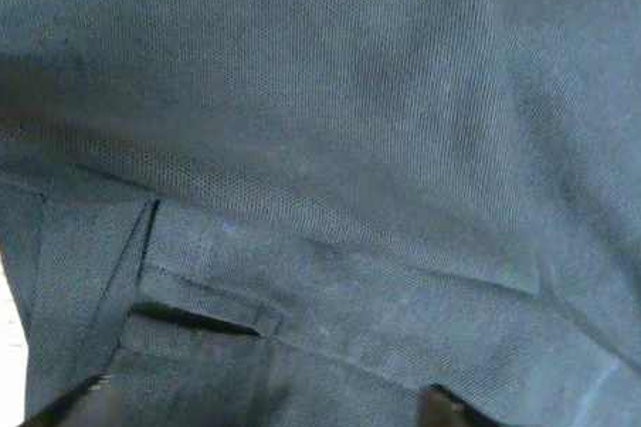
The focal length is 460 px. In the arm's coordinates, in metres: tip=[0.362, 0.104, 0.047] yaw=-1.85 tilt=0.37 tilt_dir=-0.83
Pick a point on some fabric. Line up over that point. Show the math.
Fabric: at (421, 152)
Going straight down, the gripper lands at: (237, 326)
Error right in the image ≈ 0.053 m
Error up in the image ≈ 0.054 m
Image right, in the arm's axes = (cos(yaw), sin(yaw)) = (cos(-1.85), sin(-1.85)) = (-0.276, -0.961)
Image up, in the arm's axes = (-sin(yaw), cos(yaw)) = (0.961, -0.276)
Move = error right · image right + error up · image up = 0.053 · (-0.276, -0.961) + 0.054 · (0.961, -0.276) = (0.037, -0.066) m
Target = tip + move = (0.362, 0.104) + (0.037, -0.066) = (0.399, 0.038) m
Distance to move = √(0.037² + (-0.066)²) = 0.076 m
Lined up before the move (within 0.02 m)? 0.076 ≥ 0.02, so no
